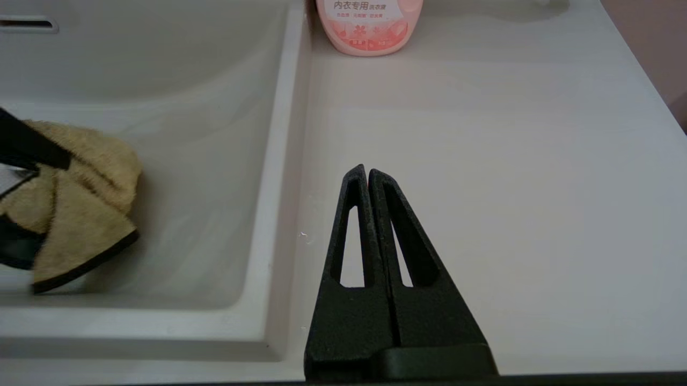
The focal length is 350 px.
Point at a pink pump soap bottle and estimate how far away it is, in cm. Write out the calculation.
Position in the image: (368, 26)
Edges: (324, 28), (414, 28)
Size in pixels = 414 - 324 = 90 px
Actual size ≈ 9.4 cm
Depth = focal length × actual size / size in pixels = 350 × 9.4 / 90 = 36.6 cm
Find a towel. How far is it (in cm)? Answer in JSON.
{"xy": [65, 210], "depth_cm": 24.3}
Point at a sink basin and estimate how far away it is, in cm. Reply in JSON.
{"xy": [175, 74], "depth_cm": 40.3}
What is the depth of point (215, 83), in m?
0.41
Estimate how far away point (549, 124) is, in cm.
33.6
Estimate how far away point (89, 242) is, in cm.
25.4
